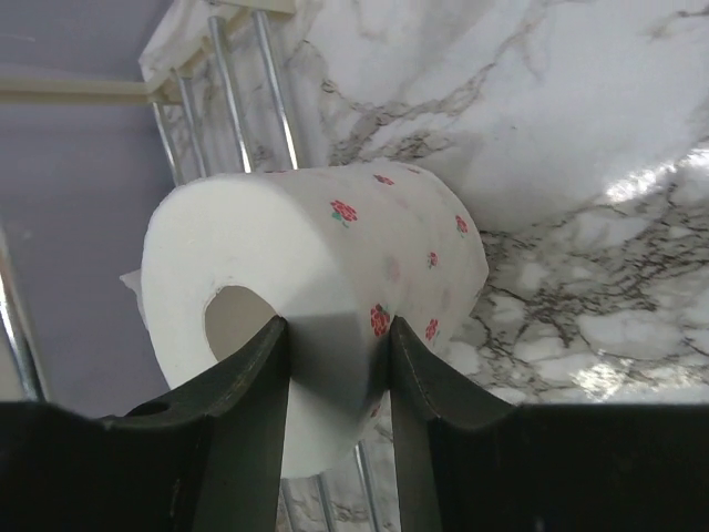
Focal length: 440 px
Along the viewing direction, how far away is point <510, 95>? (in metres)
0.207 m.
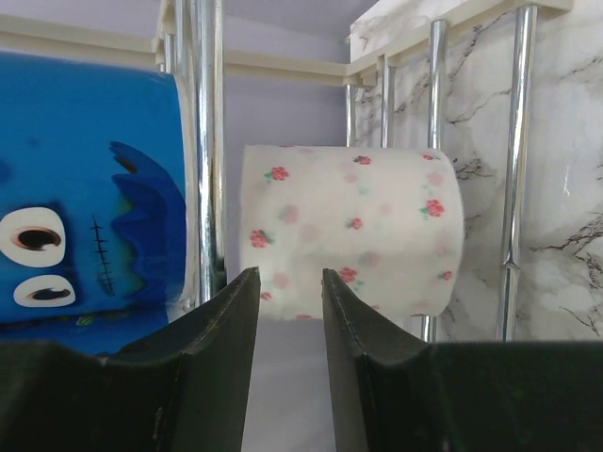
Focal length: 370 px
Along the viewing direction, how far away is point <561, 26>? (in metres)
0.199 m.
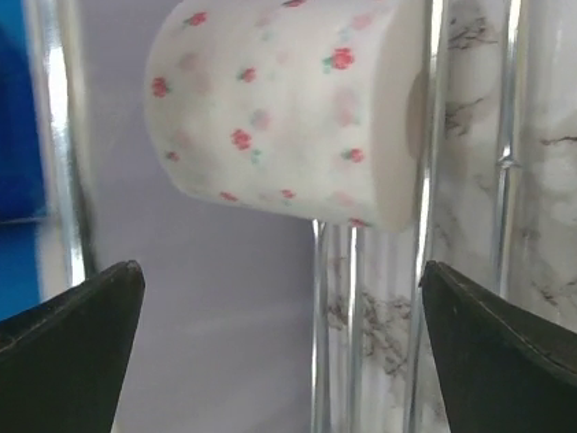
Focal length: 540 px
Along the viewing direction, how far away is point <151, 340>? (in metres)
0.408 m.
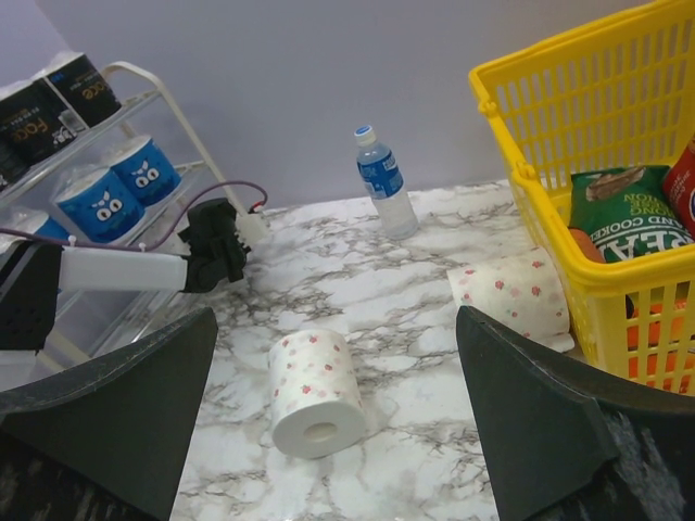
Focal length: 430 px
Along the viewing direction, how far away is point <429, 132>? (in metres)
0.789 m.
